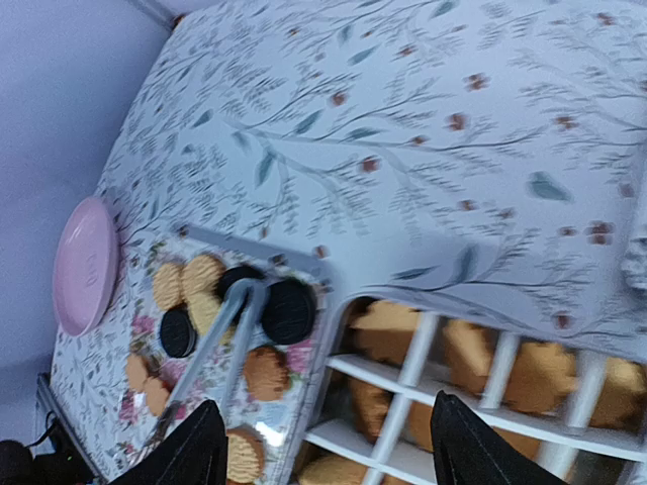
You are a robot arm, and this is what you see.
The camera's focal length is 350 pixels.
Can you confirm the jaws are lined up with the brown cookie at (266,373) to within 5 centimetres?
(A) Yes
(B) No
(B)

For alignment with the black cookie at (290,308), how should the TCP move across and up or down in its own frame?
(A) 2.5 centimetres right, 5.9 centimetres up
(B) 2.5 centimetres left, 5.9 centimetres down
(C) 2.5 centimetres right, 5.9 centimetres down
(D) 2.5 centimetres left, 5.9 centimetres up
(B)

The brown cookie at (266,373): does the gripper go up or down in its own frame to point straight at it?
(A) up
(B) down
(B)

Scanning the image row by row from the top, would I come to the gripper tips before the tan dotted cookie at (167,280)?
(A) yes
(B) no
(B)

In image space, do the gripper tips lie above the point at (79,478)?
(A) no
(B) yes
(B)

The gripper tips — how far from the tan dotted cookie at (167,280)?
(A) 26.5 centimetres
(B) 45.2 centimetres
(A)

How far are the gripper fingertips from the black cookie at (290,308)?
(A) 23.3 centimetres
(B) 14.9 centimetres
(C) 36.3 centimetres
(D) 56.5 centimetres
(B)

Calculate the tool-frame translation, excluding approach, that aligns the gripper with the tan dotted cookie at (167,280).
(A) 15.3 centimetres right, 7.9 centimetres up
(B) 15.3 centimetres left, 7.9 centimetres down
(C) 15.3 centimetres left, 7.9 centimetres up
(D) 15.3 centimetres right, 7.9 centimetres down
(B)

